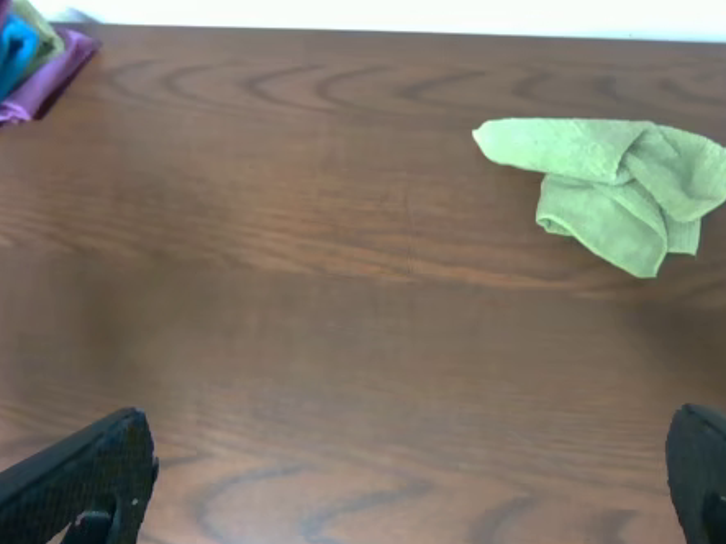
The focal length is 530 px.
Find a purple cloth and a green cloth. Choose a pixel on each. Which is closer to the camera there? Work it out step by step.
Purple cloth: pixel (22, 105), depth ≈ 63.1 cm
Green cloth: pixel (638, 174), depth ≈ 51.4 cm
Depths: 51.4 < 63.1
Closer: green cloth
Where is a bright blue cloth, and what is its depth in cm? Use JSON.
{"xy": [18, 40], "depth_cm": 61.7}
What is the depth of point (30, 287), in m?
0.550
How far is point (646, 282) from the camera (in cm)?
50.4
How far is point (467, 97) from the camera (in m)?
0.625
